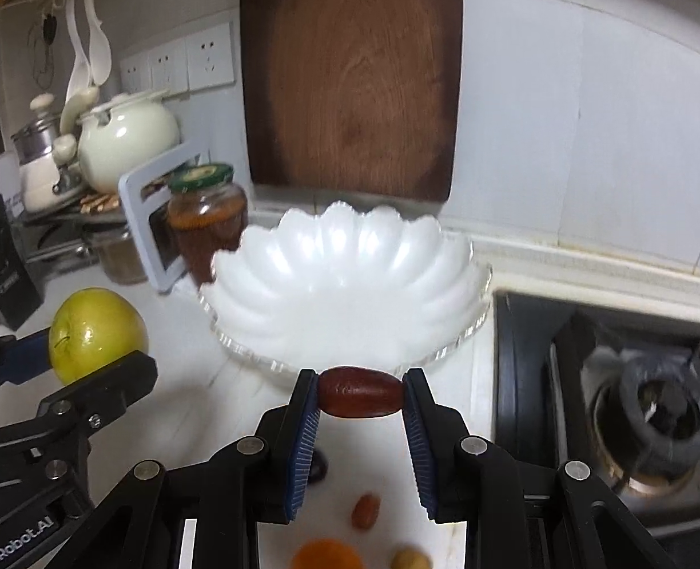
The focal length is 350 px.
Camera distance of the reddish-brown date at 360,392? ~0.113 m
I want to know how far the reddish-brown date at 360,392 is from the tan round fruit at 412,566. ~0.144 m
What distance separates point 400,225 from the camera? ~0.438 m
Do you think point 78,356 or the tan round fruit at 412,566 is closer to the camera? point 78,356
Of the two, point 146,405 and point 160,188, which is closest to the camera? point 146,405
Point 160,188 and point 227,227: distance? ~0.116 m
